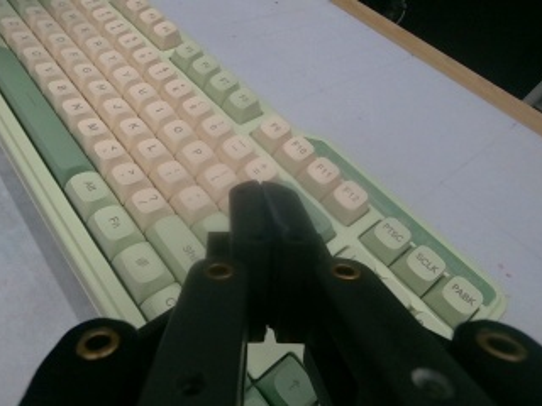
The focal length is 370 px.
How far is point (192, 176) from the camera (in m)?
0.189
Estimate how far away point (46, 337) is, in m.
0.153
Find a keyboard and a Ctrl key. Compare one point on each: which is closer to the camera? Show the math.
Keyboard: at (134, 129), depth ≈ 19.7 cm
Ctrl key: at (453, 298), depth ≈ 15.6 cm
Compare the depths: 15.6 < 19.7
Closer to the camera: Ctrl key
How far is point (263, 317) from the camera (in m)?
0.082
